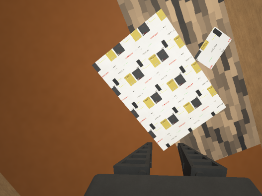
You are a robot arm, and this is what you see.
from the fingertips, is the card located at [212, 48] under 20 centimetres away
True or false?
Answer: False
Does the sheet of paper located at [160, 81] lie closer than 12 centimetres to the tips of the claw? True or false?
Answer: False
